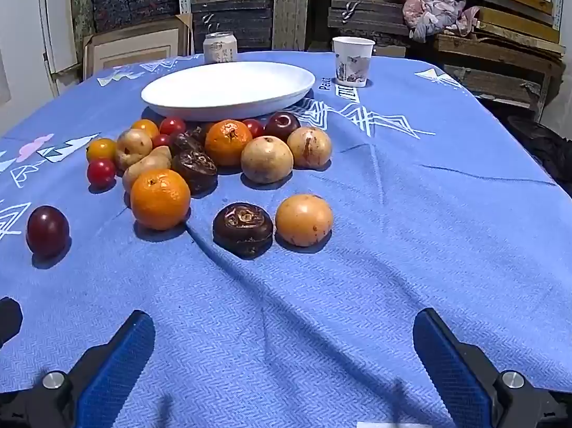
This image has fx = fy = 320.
Going from the white plate at (235, 90) to the dark brown fruit at (244, 227) in camera left/right, up/down and forward/back terms: 5 cm right, 21 cm down and 27 cm back.
Which way the paper cup at (354, 52) moves to reach the small orange fruit at (226, 139), left or right in the image: left.
In image terms, the vertical direction the dark brown fruit at (244, 227) must move to reach the paper cup at (354, 52) is up.
